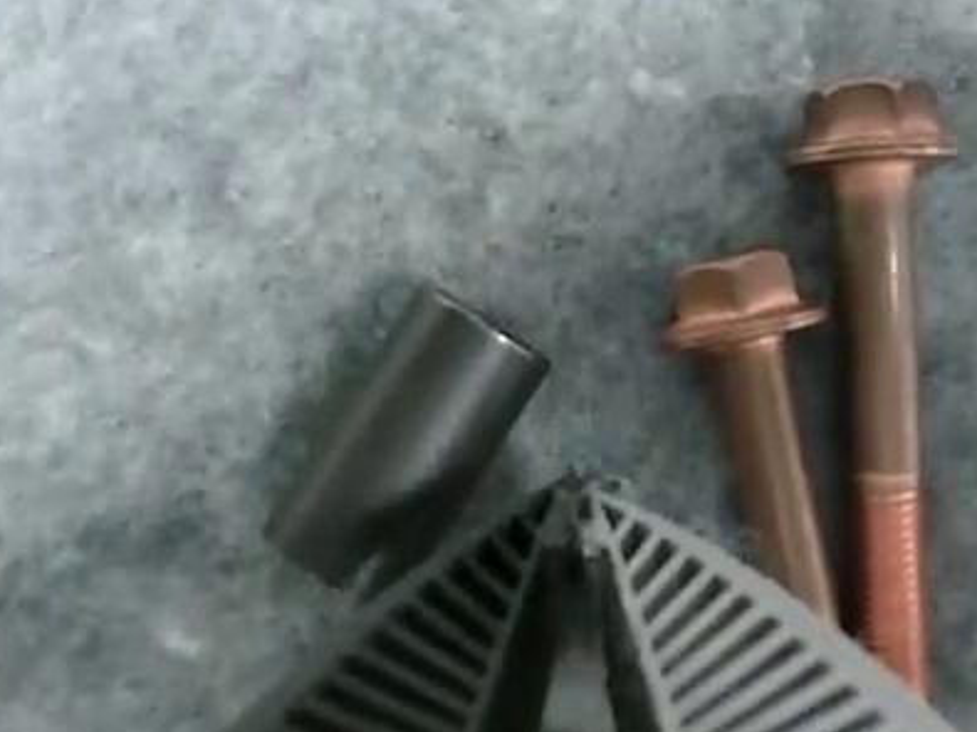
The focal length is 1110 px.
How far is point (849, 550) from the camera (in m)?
0.135
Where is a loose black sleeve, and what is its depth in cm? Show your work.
Position in the image: (406, 434)
Endpoints: (323, 578), (489, 320)
Apparent size = √((489 - 323)² + (578 - 320)²) = 307 px
True size ≈ 3.3 cm
Distance from the camera = focal length × true size / apparent size = 1110 × 3.3 / 307 = 11.9 cm
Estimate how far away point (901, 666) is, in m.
0.131
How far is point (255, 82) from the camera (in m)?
0.134
